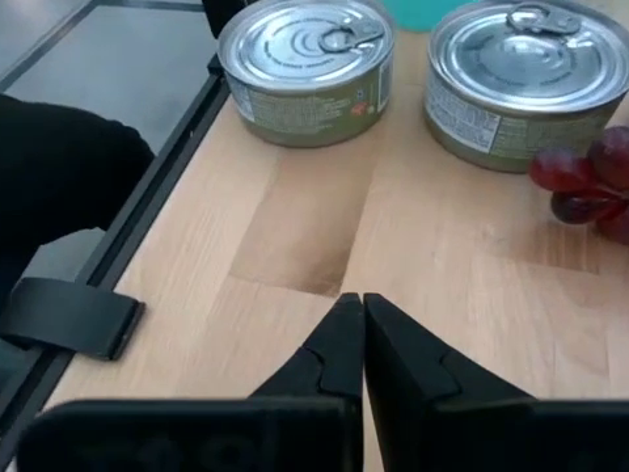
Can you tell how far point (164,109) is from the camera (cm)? 150.4 cm
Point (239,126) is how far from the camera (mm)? 225 mm
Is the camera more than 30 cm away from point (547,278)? no
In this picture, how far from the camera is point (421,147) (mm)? 203 mm
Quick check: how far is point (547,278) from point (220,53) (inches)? 6.8 in
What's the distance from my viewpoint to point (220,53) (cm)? 20.3 cm
